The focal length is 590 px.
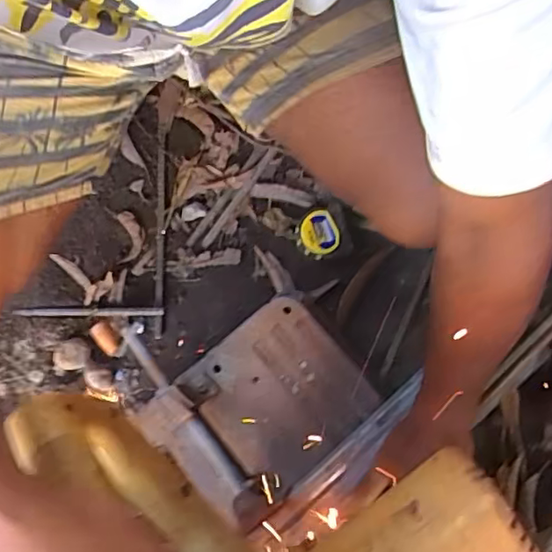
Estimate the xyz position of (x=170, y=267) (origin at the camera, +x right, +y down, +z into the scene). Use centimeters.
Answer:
(-14.4, -1.1, 79.7)

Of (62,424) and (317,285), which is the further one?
(317,285)

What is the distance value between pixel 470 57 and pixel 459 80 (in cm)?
1.4

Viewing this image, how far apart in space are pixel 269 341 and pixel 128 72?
0.32 m

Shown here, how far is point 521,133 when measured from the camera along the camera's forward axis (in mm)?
311

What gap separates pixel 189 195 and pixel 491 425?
19.36 inches

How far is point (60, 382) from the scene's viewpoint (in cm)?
79.0

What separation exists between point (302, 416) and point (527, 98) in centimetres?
46.0

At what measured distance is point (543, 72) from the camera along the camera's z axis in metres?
0.28

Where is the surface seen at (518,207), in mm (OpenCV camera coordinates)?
(153, -43, 370)

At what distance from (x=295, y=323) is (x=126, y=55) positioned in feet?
1.10

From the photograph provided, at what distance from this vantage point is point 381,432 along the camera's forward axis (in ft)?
2.02

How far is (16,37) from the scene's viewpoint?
53.9cm

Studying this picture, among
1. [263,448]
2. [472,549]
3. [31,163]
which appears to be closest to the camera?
[472,549]

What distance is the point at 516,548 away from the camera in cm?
37.4

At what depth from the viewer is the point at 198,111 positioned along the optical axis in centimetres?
81.5

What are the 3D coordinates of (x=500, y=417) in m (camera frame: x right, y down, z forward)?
(0.275, 0.173, 0.719)

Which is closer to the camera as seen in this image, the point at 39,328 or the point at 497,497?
the point at 497,497

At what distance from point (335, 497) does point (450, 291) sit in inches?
11.97

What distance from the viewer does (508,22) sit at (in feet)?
0.89

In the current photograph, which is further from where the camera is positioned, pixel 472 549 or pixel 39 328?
pixel 39 328

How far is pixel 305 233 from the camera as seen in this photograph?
762 mm

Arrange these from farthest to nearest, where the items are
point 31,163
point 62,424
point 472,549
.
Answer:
point 31,163, point 472,549, point 62,424
